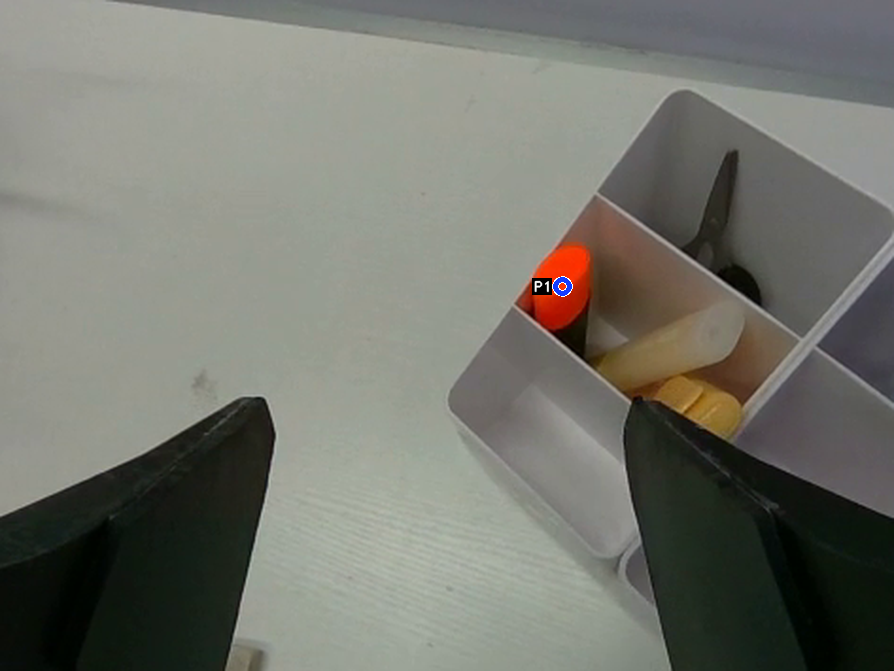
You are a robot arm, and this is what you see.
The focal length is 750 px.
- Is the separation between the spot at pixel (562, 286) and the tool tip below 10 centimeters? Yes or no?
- no
